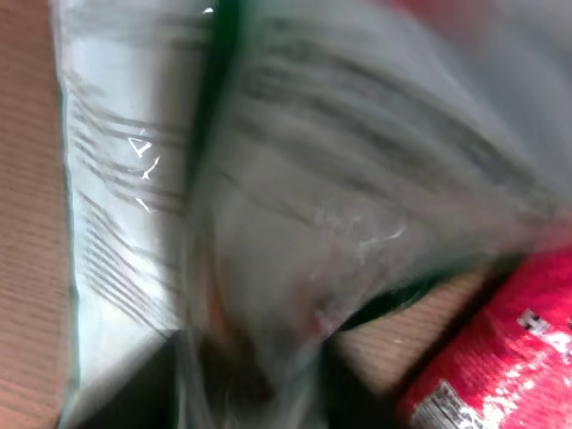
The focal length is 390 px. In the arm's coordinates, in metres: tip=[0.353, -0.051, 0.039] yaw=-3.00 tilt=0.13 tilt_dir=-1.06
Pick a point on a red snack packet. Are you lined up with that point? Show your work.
Red snack packet: pixel (526, 373)
Spot straight below the gripper: (241, 266)
Error right in the picture ≈ 0.089 m
Error up in the picture ≈ -0.022 m
Picture right, in the arm's axes = (cos(yaw), sin(yaw)) = (cos(-3.00), sin(-3.00)) = (-0.990, -0.141)
Picture up, in the arm's axes = (-sin(yaw), cos(yaw)) = (0.141, -0.990)
Move = error right · picture right + error up · picture up = 0.089 · (-0.990, -0.141) + (-0.022) · (0.141, -0.990) = (-0.091, 0.009) m
New position = tip + move = (0.353, -0.051) + (-0.091, 0.009) = (0.262, -0.042) m
Distance to move = √((-0.091)² + 0.009²) = 0.091 m
Lined up (within 0.02 m)? 0.091 ≥ 0.02, so no
